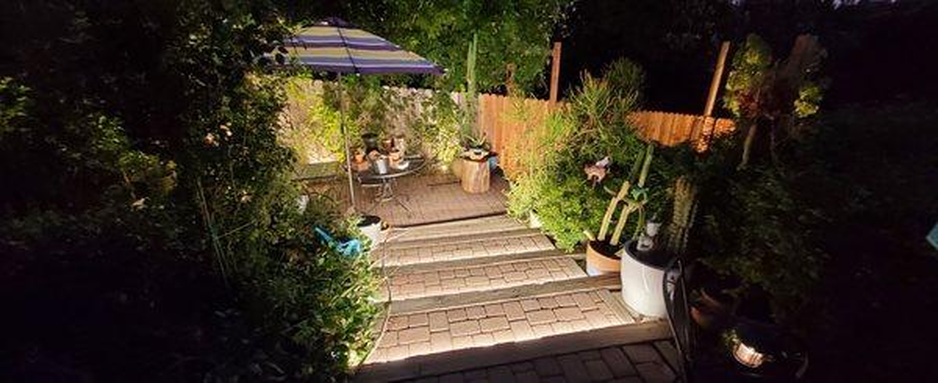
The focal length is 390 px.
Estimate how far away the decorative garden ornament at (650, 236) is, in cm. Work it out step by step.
Opposite edges: (652, 221), (643, 251)
Physical size ~ 30.5 cm
Apparent size = sqrt((652 - 643)**2 + (251 - 221)**2) = 31 px
Distance = focal length * physical size / apparent size = 390 * 30.5 / 31 = 383.7 cm
